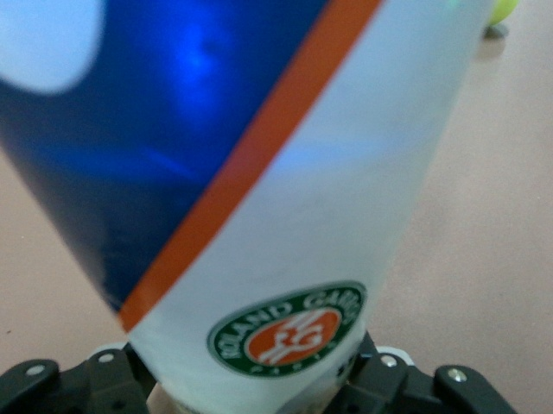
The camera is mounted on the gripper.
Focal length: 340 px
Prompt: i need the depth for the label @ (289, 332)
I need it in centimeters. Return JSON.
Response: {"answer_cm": 6.1}

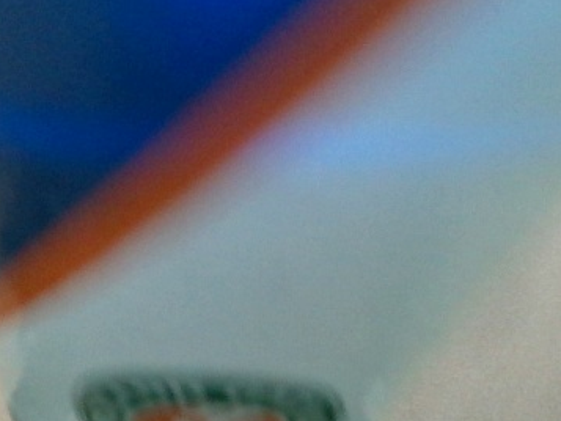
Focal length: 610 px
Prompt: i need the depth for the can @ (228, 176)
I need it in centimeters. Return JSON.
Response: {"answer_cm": 10.1}

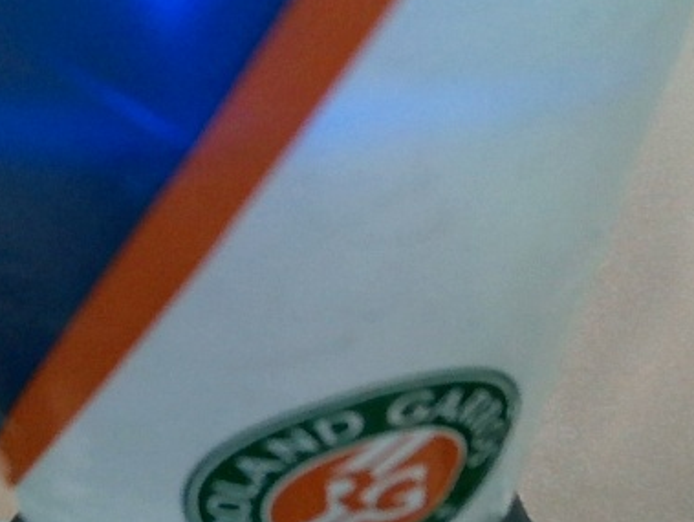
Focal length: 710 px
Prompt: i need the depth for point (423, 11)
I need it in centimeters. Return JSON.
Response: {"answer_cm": 4.9}

